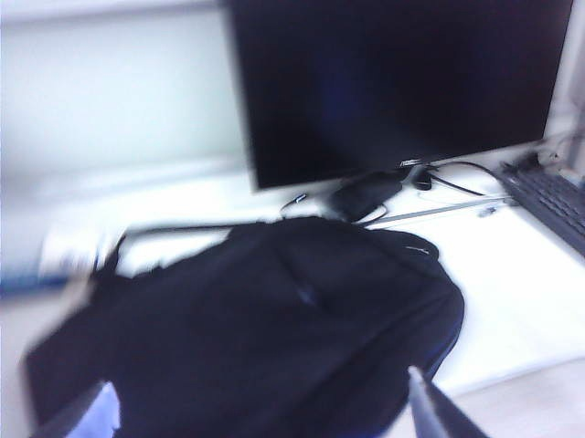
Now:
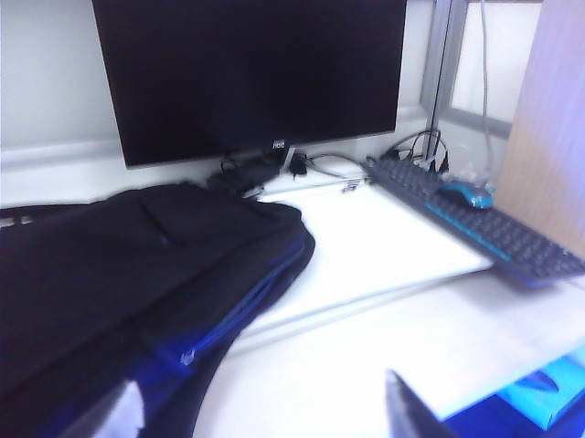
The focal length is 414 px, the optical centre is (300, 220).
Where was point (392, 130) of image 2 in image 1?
[539, 139]
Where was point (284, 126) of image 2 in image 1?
[417, 143]
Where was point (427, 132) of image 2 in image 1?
[576, 133]
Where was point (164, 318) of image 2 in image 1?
[326, 417]
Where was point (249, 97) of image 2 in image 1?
[382, 115]
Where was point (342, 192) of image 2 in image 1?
[479, 216]
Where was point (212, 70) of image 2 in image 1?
[346, 91]
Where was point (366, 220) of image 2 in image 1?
[513, 259]
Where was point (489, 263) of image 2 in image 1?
out of view
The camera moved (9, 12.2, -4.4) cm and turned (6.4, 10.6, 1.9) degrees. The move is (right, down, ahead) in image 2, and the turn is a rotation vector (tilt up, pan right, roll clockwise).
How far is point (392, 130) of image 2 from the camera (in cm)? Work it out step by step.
Match in image 1: (539, 139)
Lens distortion: small
Corrected for the turn = (539, 139) rotated by (-6.4, -10.6, -1.9) degrees = (441, 185)
Parallax in y = 185 − 130 = 55 px
Pixels from centre = 185 − 220 = -35 px
Depth = (focal length × move down − pixels from centre × move ahead) ÷ parallax = (414 × 12.2 − (-35) × (-4.4)) ÷ 55 = (5050.8 − 154) ÷ 55 = 4896.8 ÷ 55 = 89.0 cm
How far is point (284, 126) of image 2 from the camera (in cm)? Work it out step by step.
Match in image 1: (417, 143)
Lens distortion: small
Corrected for the turn = (417, 143) rotated by (-6.4, -10.6, -1.9) degrees = (335, 190)
Parallax in y = 190 − 126 = 64 px
Pixels from centre = 190 − 220 = -30 px
Depth = (focal length × move down − pixels from centre × move ahead) ÷ parallax = (414 × 12.2 − (-30) × (-4.4)) ÷ 64 = (5050.8 − 132) ÷ 64 = 4918.8 ÷ 64 = 76.9 cm
